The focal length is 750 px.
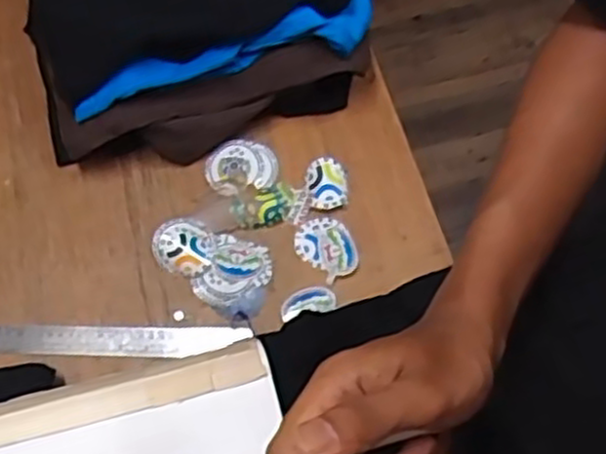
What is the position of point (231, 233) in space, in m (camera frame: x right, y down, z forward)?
(-0.073, 0.006, 0.766)

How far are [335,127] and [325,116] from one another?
16 millimetres

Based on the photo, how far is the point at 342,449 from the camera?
0.310m

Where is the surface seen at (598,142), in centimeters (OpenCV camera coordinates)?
(17.0, -4.9, 43.4)

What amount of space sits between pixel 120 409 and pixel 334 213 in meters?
0.320

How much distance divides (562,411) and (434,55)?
1464 mm

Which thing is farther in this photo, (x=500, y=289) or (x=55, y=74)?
(x=55, y=74)

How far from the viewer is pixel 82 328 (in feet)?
2.399

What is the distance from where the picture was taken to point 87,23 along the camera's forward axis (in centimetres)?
75.5

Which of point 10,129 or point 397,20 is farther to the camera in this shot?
point 397,20

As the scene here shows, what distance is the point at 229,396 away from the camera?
547 millimetres

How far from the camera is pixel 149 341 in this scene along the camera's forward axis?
727 mm

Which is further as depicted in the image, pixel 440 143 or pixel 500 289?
pixel 440 143

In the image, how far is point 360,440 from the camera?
12.36 inches

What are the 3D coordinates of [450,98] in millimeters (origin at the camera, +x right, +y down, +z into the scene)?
(342, -298, 1747)

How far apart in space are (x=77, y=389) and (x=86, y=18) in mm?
399

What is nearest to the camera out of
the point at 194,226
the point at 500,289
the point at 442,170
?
the point at 500,289

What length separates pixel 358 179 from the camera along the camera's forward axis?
0.792m

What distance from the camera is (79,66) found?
0.731 metres

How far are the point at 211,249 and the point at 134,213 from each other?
97mm

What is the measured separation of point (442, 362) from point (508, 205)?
0.378 ft

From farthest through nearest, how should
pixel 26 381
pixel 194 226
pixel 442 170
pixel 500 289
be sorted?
pixel 442 170 → pixel 194 226 → pixel 26 381 → pixel 500 289

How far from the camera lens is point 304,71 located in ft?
2.515
